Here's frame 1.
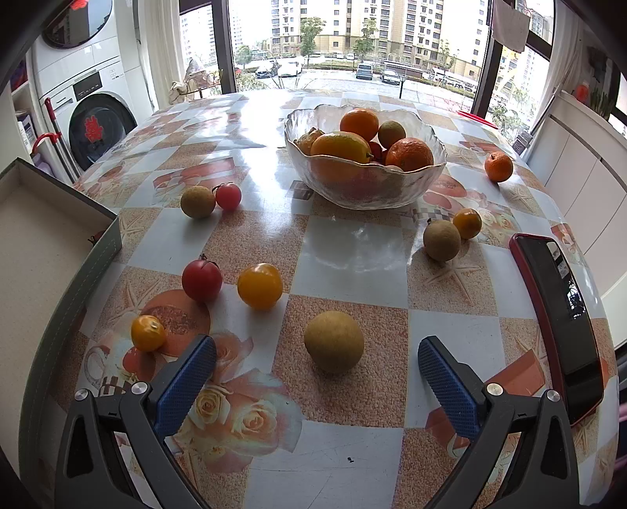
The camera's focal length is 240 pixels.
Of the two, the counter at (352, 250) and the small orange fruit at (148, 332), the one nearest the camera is the small orange fruit.
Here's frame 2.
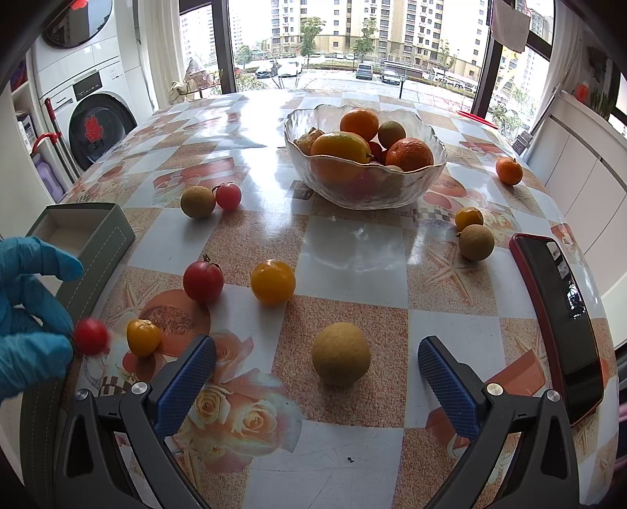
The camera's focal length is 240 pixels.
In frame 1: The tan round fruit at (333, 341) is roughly 2.4cm across.
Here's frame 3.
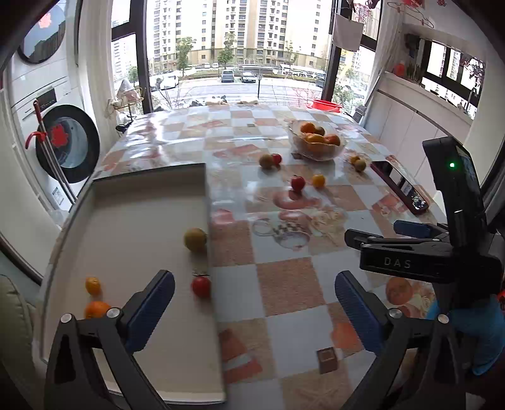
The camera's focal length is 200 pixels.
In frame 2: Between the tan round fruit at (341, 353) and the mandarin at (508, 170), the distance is 28.4cm.
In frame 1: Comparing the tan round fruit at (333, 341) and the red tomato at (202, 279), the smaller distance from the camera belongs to the tan round fruit.
